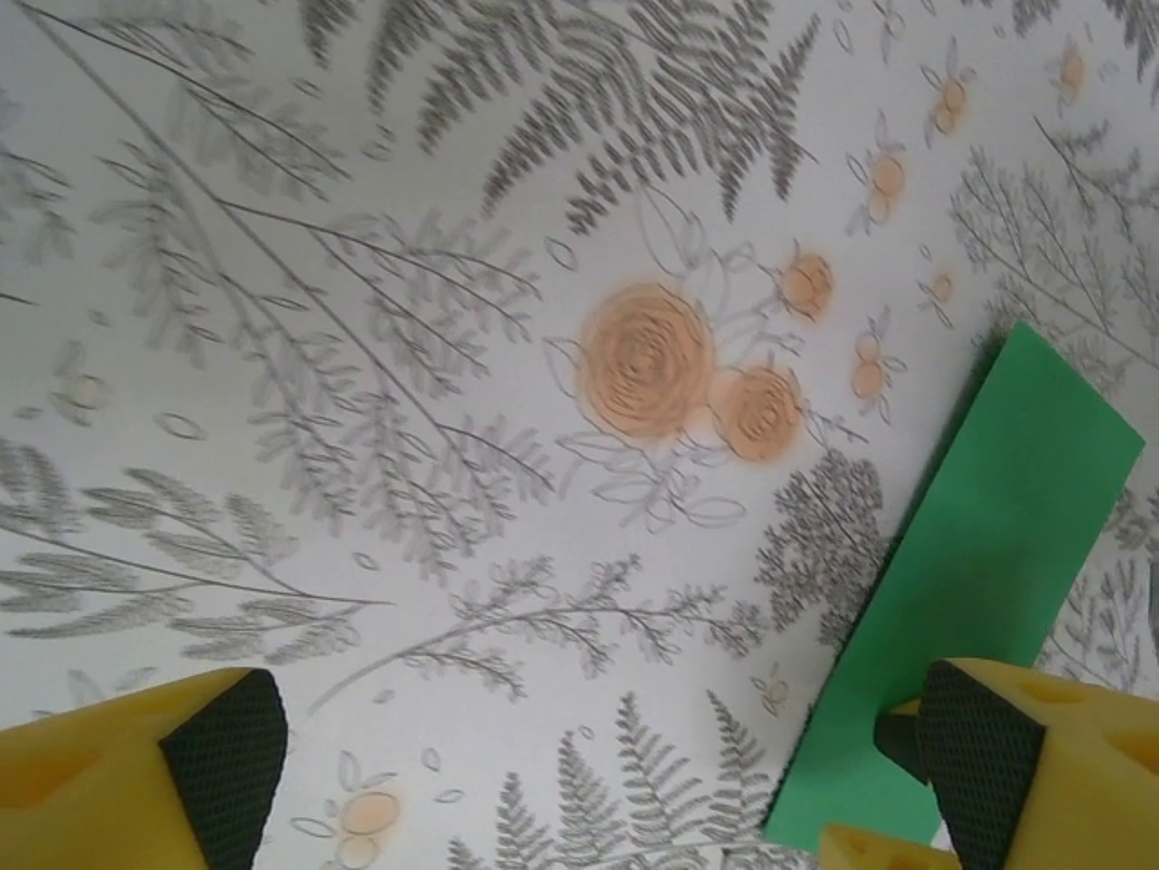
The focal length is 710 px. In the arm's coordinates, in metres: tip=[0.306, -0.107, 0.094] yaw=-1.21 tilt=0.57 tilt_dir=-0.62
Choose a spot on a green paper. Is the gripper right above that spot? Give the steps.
Green paper: at (1016, 506)
Going straight down, the gripper lands at: (433, 541)
Gap right in the picture ≈ 0.211 m
Gap up in the picture ≈ -0.016 m, after correcting for the viewing angle (in raw pixels, the point is above the landing spot)
Picture right, in the arm's axes = (cos(yaw), sin(yaw)) = (cos(-1.21), sin(-1.21)) = (0.353, -0.936)
Picture up, in the arm's axes = (-sin(yaw), cos(yaw)) = (0.936, 0.353)
Move = gap right × picture right + gap up × picture up = 0.211 × (0.353, -0.936) + (-0.016) × (0.936, 0.353) = (0.060, -0.203) m
Goal = tip + move = (0.306, -0.107) + (0.060, -0.203) = (0.366, -0.310) m
Length of the move = √(0.060² + (-0.203)²) = 0.212 m
Lined up (within 0.02 m)? 0.212 ≥ 0.02, so no
